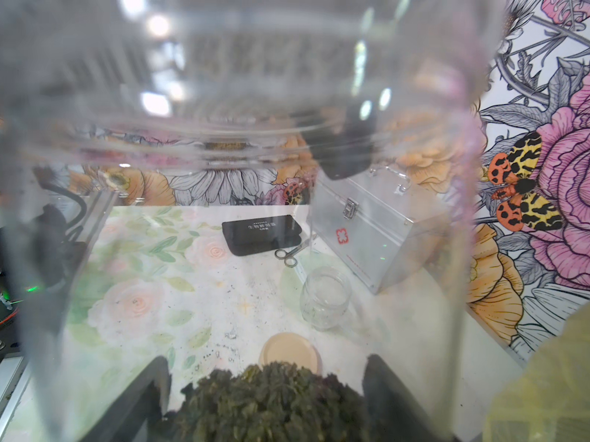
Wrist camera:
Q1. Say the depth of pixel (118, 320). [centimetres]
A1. About 33.8 cm.

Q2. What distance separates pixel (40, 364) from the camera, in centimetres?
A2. About 26.9 cm.

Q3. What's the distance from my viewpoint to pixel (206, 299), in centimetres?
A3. About 40.5 cm.

